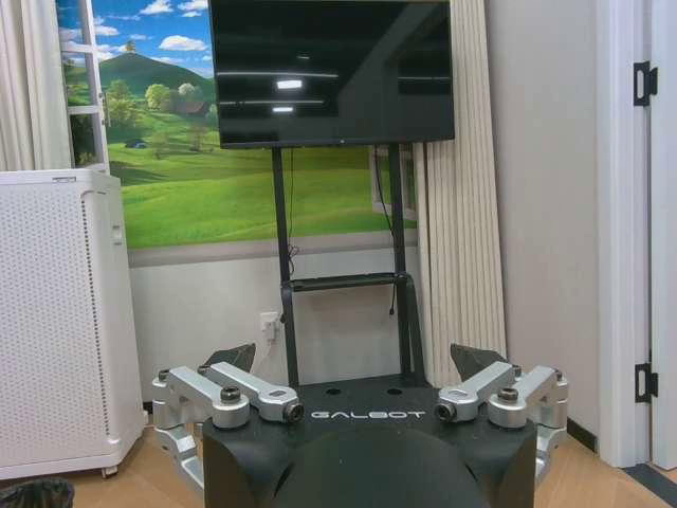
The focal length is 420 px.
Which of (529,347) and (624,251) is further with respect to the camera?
(529,347)

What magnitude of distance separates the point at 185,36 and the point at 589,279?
1886 mm

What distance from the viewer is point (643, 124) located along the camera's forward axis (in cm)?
124.3

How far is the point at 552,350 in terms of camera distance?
1.618 meters

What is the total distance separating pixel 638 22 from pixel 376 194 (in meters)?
1.087

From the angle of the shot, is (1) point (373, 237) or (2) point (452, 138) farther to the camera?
(1) point (373, 237)

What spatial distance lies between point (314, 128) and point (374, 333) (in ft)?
3.271

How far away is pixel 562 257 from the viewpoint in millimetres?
1514

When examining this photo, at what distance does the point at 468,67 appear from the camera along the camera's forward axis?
5.905ft

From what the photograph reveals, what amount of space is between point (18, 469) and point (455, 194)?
193.5 centimetres

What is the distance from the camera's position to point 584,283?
4.637 feet

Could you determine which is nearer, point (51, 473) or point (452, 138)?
point (51, 473)

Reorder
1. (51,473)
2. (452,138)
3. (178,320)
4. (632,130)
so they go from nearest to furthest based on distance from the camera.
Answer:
(632,130)
(51,473)
(452,138)
(178,320)

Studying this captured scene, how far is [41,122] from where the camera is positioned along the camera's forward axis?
162.7cm

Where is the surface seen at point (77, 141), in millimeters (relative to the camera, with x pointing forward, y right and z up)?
(1791, -1113, 508)

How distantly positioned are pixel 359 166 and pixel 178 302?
1.044 metres

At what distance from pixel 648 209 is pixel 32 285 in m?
1.964

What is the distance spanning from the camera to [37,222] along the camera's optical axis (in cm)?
131.4

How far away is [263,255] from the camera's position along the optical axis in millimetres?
1923

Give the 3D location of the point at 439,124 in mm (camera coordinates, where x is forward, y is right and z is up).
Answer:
(1716, 442, 555)

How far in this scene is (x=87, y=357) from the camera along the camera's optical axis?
4.489 ft

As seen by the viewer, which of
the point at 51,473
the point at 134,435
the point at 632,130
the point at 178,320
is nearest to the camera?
the point at 632,130

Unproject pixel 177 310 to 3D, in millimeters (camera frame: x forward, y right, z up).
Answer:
(1906, -719, -244)
